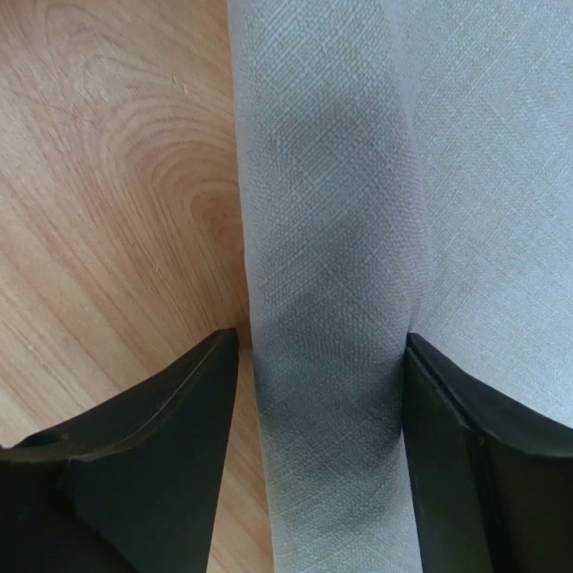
Before grasping the cloth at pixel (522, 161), does the gripper need to go left? True or false?
false
How far must I push the gripper forward so the fingertips line up with the cloth? (Unit: cm)
5.3
